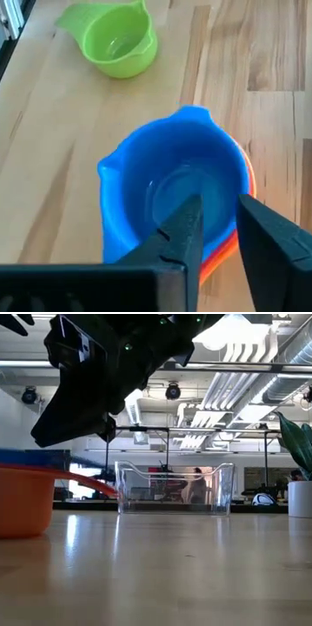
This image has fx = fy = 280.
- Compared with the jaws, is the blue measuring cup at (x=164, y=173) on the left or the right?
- Going by the photo, left.
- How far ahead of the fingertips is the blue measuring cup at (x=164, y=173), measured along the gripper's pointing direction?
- Approx. 0.063 meters.
